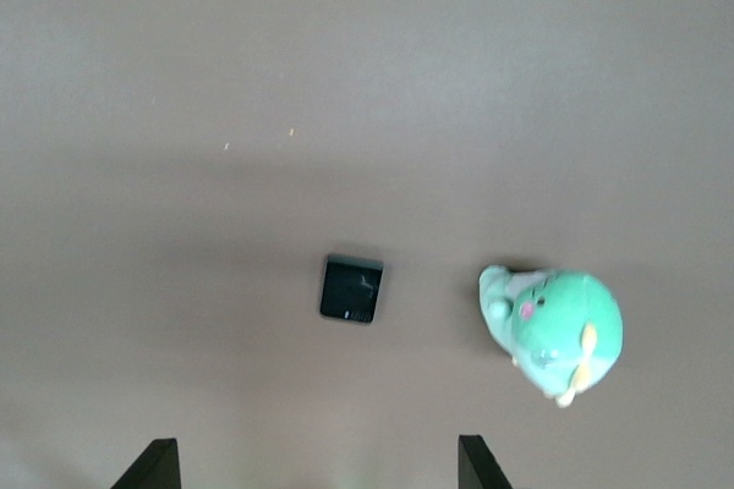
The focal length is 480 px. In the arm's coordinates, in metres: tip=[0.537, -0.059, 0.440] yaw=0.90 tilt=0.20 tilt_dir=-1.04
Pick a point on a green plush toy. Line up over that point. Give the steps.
Green plush toy: at (556, 319)
Spot straight below the gripper: (363, 214)
Gap right in the picture ≈ 0.185 m
Gap up in the picture ≈ -0.070 m
Picture right, in the arm's axes = (cos(yaw), sin(yaw)) = (cos(0.90), sin(0.90)) = (0.622, 0.783)
Picture up, in the arm's axes = (-sin(yaw), cos(yaw)) = (-0.783, 0.622)
Move = gap right × picture right + gap up × picture up = 0.185 × (0.622, 0.783) + (-0.070) × (-0.783, 0.622) = (0.170, 0.101) m
Target = tip + move = (0.537, -0.059) + (0.170, 0.101) = (0.707, 0.042) m
Distance to move = √(0.170² + 0.101²) = 0.198 m
Lined up before the move (within 0.02 m)? 0.198 ≥ 0.02, so no
